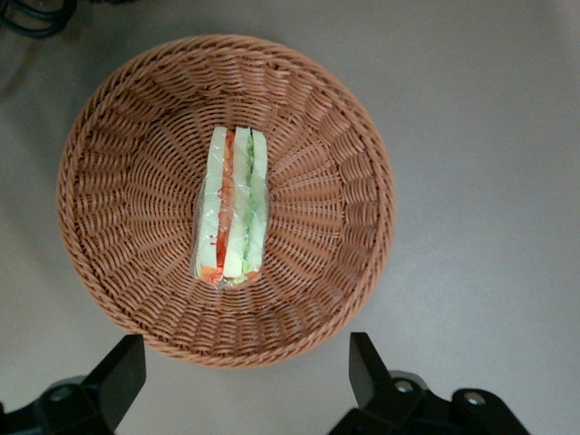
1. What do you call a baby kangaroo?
A joey
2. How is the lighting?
The lighting is soft and somewhat dim, with gentle shadows.
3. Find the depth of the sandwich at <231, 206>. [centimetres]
roughly 26 cm
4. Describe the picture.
A wrapped white-bread sandwich with red and green fillings lies in a round brown wicker basket on a pale grey surface, with black gripper fingers at the bottom edge.
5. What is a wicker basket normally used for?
It is normally used for holding or carrying things such as food.
